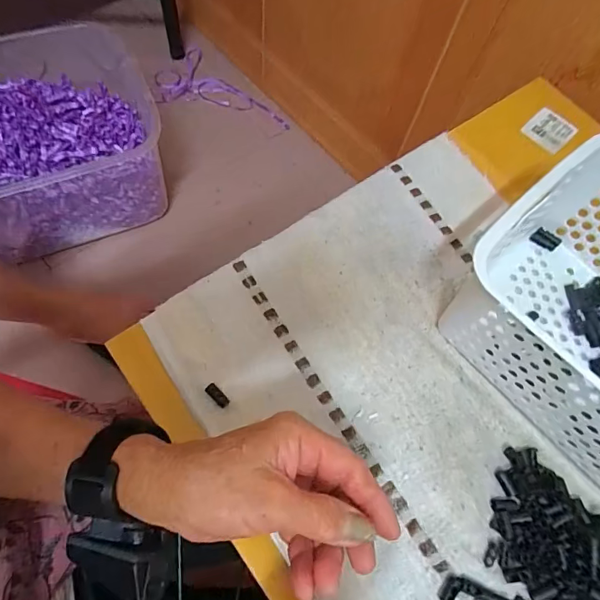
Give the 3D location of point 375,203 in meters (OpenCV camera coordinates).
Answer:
(0.076, -0.097, 0.433)

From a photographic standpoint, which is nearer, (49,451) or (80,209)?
(49,451)

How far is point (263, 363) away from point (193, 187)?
29.34 inches

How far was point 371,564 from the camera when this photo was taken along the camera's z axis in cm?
24.4

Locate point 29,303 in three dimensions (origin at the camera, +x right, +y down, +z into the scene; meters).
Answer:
(-0.423, 0.006, 0.670)

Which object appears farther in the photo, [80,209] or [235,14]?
[235,14]

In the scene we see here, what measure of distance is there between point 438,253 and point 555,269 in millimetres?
115

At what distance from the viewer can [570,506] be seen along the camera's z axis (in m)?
0.326

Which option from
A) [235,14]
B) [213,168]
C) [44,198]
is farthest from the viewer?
[235,14]

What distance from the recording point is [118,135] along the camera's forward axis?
888 millimetres

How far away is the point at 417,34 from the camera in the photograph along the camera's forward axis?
101.6 cm

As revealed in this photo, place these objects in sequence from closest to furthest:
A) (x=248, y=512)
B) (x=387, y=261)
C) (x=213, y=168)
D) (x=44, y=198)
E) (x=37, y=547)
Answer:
(x=248, y=512)
(x=37, y=547)
(x=387, y=261)
(x=44, y=198)
(x=213, y=168)

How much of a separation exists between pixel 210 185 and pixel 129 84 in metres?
0.354

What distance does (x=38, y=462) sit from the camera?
27.4 centimetres

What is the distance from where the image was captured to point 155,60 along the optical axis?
107.2 centimetres

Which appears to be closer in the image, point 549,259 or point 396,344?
point 396,344

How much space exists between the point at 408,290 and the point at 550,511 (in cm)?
20.4

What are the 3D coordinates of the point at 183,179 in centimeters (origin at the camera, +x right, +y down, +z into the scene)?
(-26.9, -27.8, 99.1)

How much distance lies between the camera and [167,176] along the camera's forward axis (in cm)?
98.4

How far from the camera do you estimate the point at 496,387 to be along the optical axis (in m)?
0.357

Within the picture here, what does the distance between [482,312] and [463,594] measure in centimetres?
20.1

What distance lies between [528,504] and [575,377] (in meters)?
0.105

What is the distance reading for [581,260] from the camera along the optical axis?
0.422 meters
